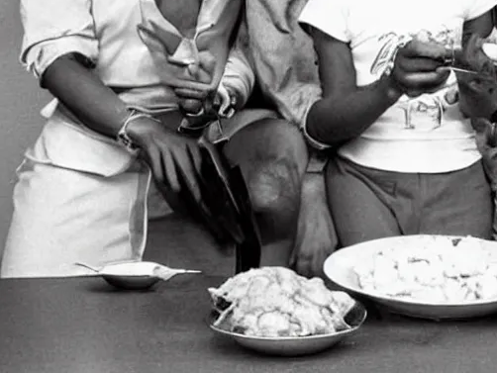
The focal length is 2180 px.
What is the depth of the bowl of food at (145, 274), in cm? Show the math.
Endpoints: (86, 273), (200, 273)
Physical size ~ 13.8 cm
Size in the image = 200 - 86 = 114 px
Depth = focal length * physical size / size in the image = 2180 * 13.8 / 114 = 263.9 cm
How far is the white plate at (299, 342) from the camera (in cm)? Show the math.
Endpoints: (210, 328), (364, 322)
Physical size ~ 17.2 cm
Size in the image = sqrt((364 - 210)**2 + (328 - 322)**2) = 154 px
Depth = focal length * physical size / size in the image = 2180 * 17.2 / 154 = 243.5 cm
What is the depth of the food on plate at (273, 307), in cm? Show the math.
Endpoints: (213, 302), (355, 302)
Physical size ~ 16.1 cm
Size in the image = 355 - 213 = 142 px
Depth = focal length * physical size / size in the image = 2180 * 16.1 / 142 = 247.2 cm
